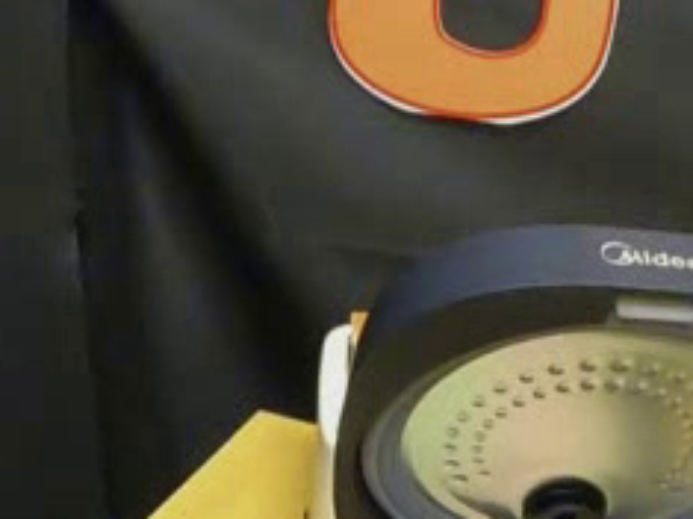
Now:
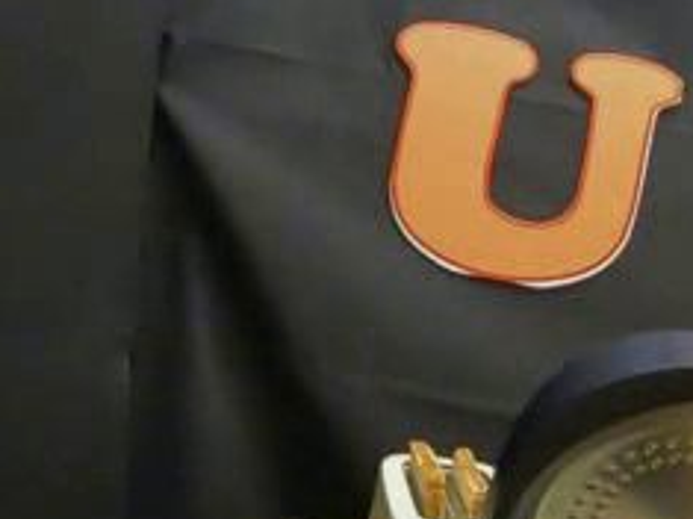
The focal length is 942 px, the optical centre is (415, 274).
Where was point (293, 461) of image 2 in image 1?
[258, 322]
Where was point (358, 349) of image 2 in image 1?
[306, 204]
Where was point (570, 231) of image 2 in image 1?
[537, 58]
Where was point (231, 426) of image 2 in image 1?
[191, 290]
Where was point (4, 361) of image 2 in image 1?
out of view
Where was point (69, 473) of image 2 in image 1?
[31, 362]
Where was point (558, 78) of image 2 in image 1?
out of view
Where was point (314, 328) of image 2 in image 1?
[267, 189]
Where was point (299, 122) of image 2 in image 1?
out of view
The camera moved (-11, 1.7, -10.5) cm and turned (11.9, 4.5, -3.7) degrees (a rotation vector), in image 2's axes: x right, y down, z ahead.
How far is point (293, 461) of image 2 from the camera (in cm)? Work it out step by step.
Same point in image 1: (258, 322)
Lens distortion: too large to triangulate
Estimated depth ≈ 105.3 cm
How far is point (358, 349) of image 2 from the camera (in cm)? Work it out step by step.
Same point in image 1: (306, 204)
Lens distortion: too large to triangulate
Estimated depth ≈ 101.2 cm
